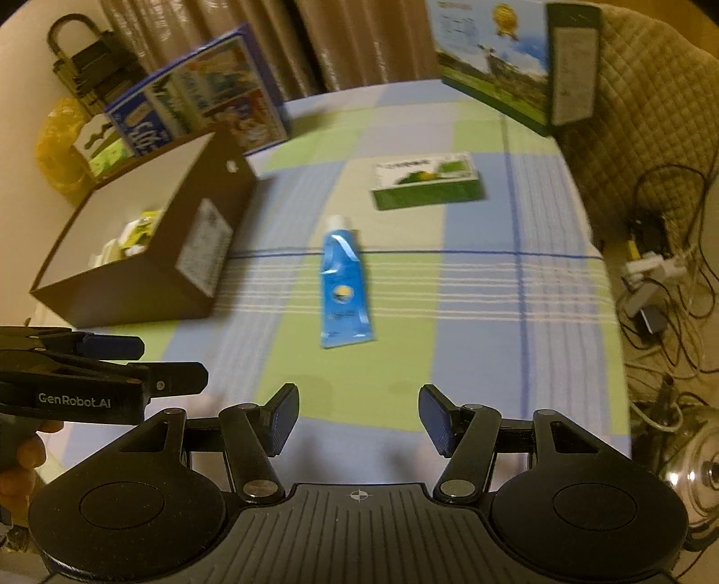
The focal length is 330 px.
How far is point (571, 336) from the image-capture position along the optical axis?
0.241 m

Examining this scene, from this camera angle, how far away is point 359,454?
0.784 feet

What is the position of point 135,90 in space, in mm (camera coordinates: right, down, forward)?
(-370, -363, 372)

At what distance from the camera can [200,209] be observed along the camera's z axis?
34.3 centimetres

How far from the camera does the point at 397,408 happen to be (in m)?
0.253

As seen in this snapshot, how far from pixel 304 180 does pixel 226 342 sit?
256 millimetres

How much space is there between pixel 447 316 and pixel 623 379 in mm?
167

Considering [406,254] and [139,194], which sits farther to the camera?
[139,194]

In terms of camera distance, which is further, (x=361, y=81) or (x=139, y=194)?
(x=361, y=81)

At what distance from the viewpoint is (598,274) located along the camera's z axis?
0.261 meters

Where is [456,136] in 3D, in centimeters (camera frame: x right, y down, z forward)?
(14.0, -24.8, 42.2)

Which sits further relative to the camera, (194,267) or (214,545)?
(194,267)

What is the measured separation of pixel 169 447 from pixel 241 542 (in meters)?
0.035

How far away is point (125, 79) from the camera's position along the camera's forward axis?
1290 millimetres

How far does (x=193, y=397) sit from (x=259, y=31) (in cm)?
164.7

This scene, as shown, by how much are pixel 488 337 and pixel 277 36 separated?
1.643 metres

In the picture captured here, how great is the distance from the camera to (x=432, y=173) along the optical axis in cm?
34.2

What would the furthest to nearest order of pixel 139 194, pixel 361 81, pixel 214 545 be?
1. pixel 361 81
2. pixel 139 194
3. pixel 214 545

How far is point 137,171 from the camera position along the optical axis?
44.8 centimetres

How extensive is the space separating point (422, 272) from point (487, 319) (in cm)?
7.9

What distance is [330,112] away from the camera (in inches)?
22.01

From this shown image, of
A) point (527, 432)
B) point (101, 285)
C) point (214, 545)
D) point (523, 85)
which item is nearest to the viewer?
point (214, 545)

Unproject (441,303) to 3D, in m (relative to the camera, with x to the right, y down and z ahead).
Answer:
(0.073, -0.006, 0.293)
